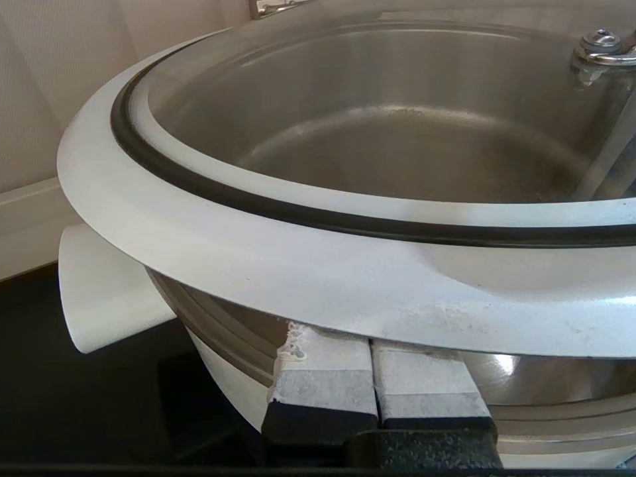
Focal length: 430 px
> Which of the spot at x=242, y=454 or the spot at x=183, y=351 is the shorter distance from the camera?
The spot at x=242, y=454.
> Taking the spot at x=112, y=387 as the reference, how far behind it is the spot at x=28, y=262 in depth?
3.3 in.
> Tell me the distance from the camera to the spot at x=47, y=161.
14.4 in.
> Let me check the distance from the spot at x=242, y=454 to the spot at x=112, y=387.
3.6 in.
> Estimate the true distance between the spot at x=47, y=161 and the spot at x=63, y=81.
2.8 in.
